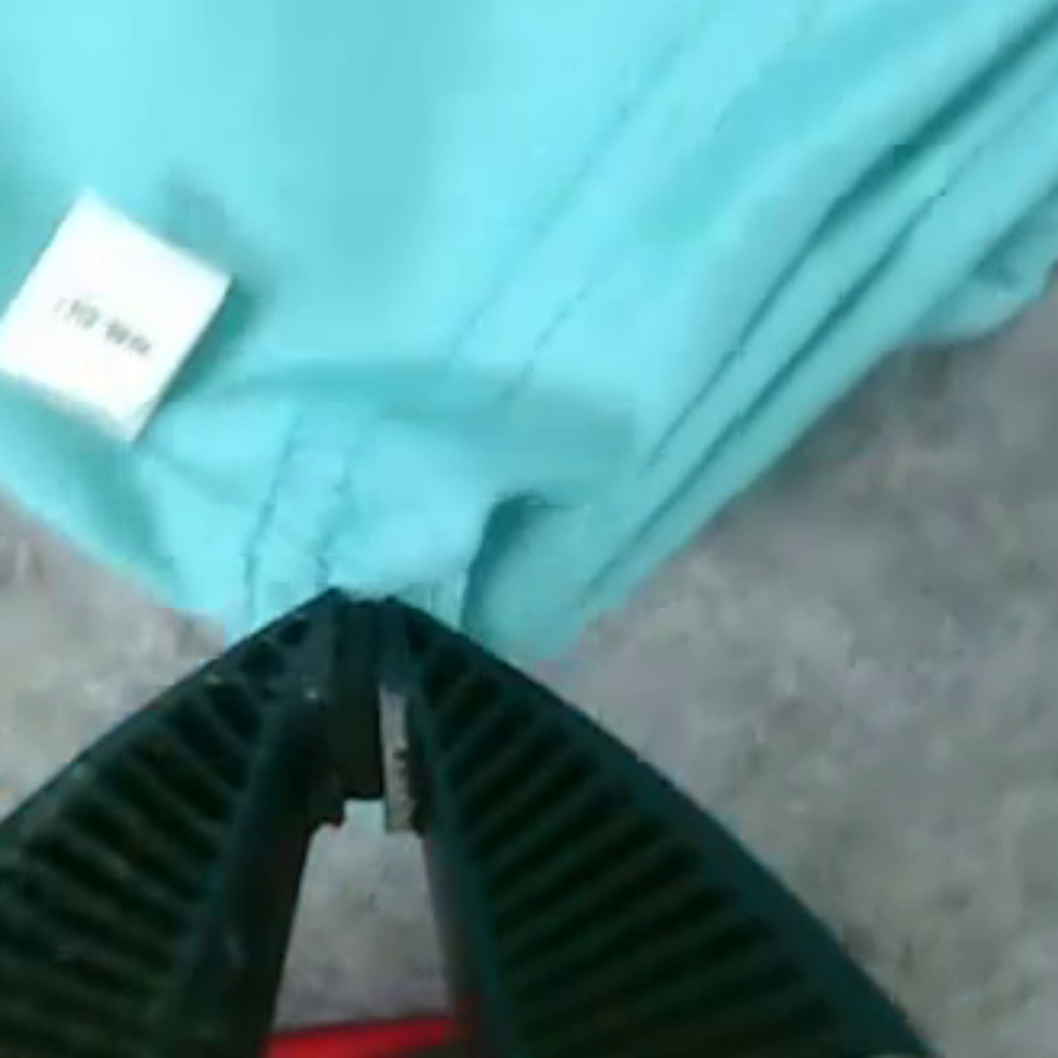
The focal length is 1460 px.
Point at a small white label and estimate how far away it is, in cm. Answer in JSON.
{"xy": [104, 313], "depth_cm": 15.2}
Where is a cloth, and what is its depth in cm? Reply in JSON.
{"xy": [464, 24], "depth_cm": 13.3}
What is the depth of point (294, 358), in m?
0.151
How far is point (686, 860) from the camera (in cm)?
9.9
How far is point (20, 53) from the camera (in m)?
0.144
